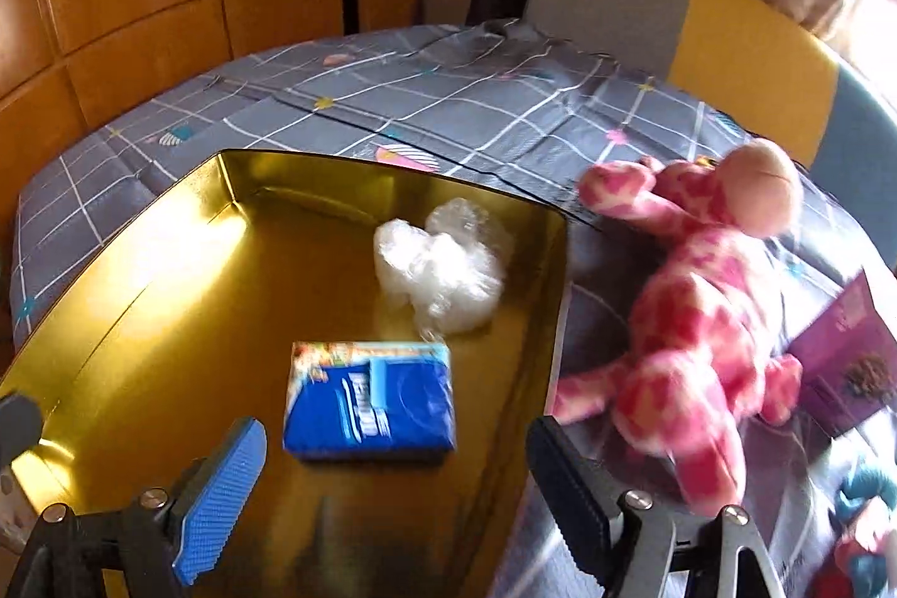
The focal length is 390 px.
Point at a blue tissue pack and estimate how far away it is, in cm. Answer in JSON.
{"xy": [359, 401], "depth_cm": 16.0}
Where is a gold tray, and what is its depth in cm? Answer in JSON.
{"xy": [352, 576], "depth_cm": 14.1}
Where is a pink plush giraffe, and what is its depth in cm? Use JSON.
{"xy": [698, 370], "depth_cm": 11.2}
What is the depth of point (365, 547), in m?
0.150
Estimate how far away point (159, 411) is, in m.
0.189
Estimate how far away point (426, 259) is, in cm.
19.9
